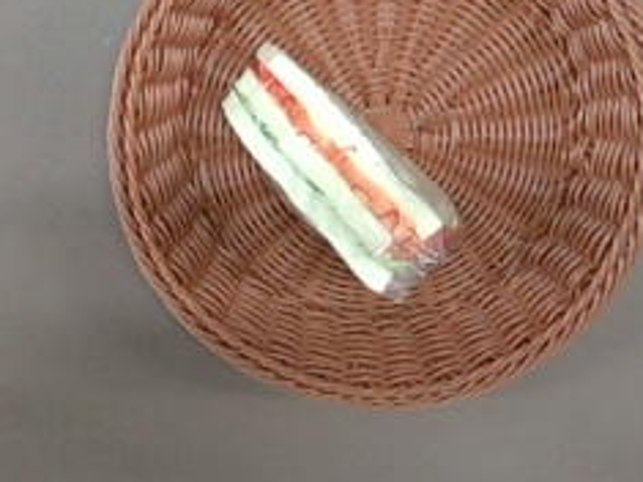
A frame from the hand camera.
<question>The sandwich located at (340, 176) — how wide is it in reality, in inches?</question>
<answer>around 2.1 in</answer>
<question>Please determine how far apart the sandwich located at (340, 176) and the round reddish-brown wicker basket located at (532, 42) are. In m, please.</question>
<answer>around 0.147 m</answer>
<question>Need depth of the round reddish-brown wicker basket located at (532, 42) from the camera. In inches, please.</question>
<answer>around 22.9 in</answer>
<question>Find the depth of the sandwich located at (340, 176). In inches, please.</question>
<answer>around 20.3 in</answer>
